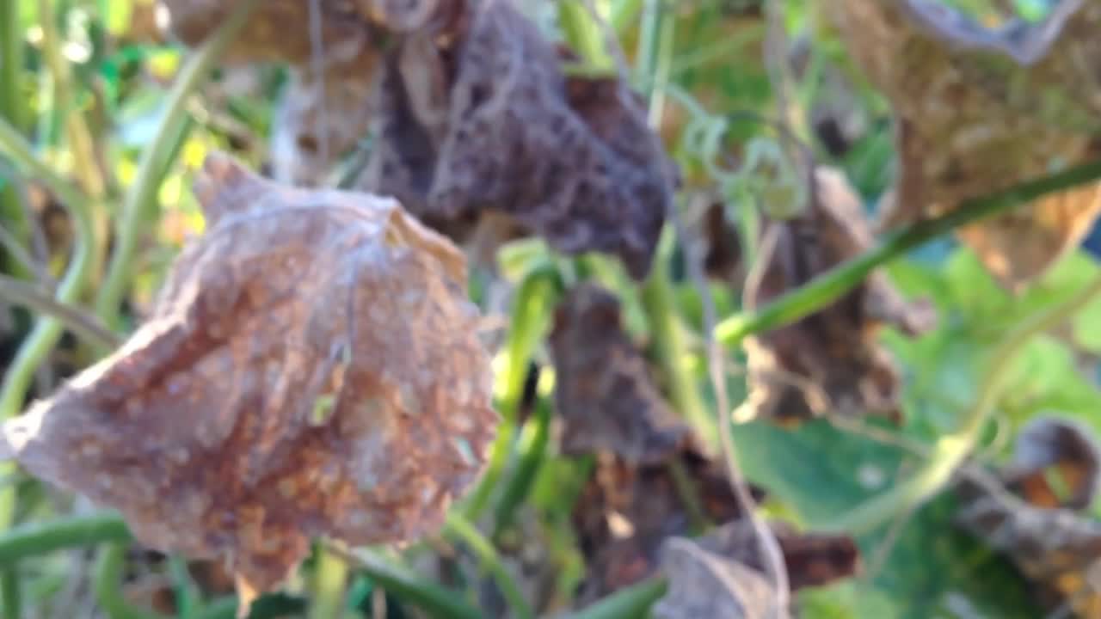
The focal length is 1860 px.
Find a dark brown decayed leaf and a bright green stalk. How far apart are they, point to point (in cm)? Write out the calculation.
Dark brown decayed leaf: at (834, 332), depth ≈ 61.5 cm
Bright green stalk: at (515, 373), depth ≈ 58.0 cm
Gap in the image plane ≈ 10.6 cm
Depth gap = 61.5 − 58.0 = 3.5 cm
Straight-line distance = √(gap in the image plane² + depth gap²) = √(10.6² + 3.5²) = 11.2 cm
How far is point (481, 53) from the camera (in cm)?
48.7
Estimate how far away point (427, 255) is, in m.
0.410
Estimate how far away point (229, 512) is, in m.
0.406
